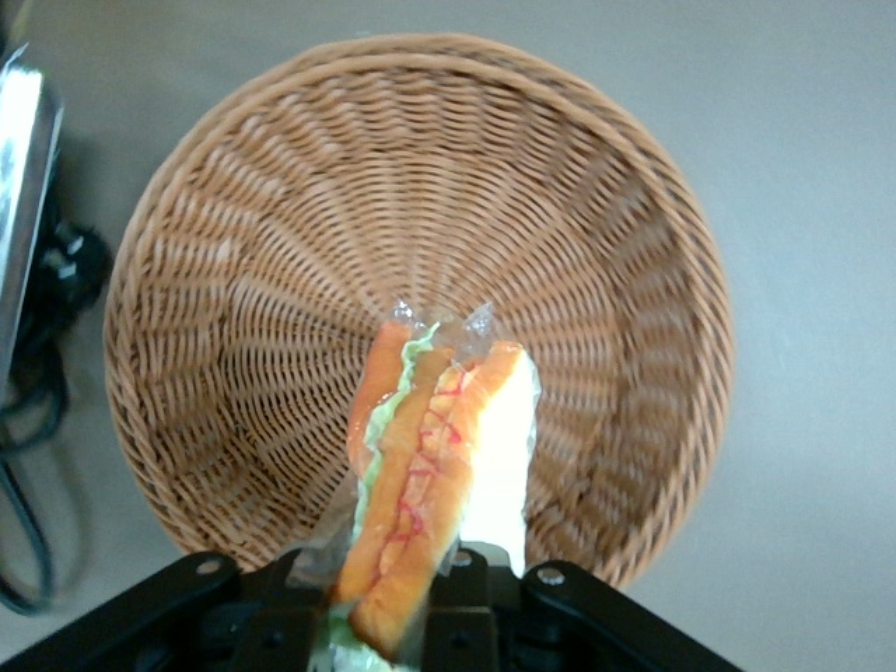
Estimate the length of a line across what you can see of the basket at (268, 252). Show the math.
Actual span ≈ 28.3 cm
Edge pixels: (111, 289), (728, 320)
Span in the image = √((728 - 111)² + (320 - 289)²) = 618 px
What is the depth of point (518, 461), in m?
0.17
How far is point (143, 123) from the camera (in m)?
0.30
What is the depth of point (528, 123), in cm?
25.3
